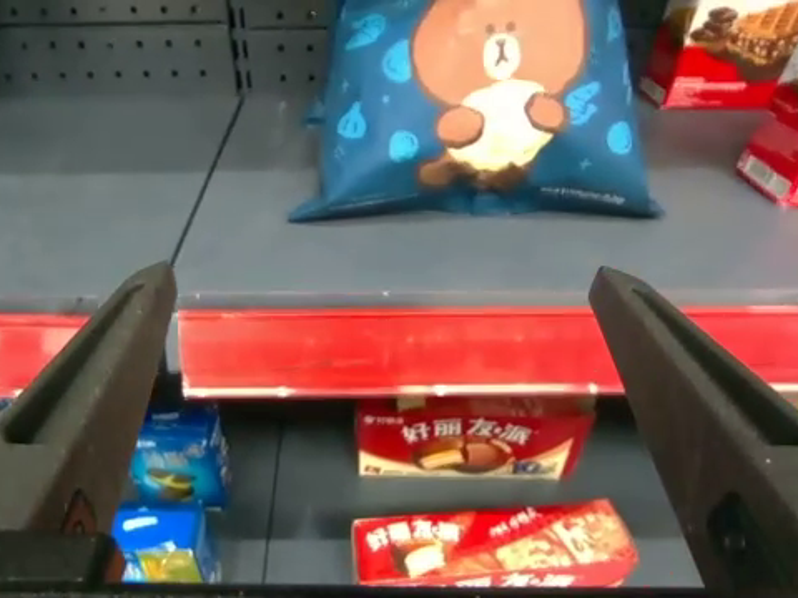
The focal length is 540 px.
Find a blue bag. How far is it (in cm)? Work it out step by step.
Location: (481, 118)
Edges: (330, 110), (633, 107)
Apparent size = sqrt((633 - 330)^2 + (110 - 107)^2) = 303 px
Actual size ≈ 15.9 cm
Distance from the camera = focal length * actual size / apparent size = 540 * 15.9 / 303 = 28.3 cm
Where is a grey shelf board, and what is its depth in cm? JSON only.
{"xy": [737, 251], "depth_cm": 28.4}
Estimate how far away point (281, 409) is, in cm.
71.8
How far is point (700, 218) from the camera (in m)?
0.311
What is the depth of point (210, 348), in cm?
25.7
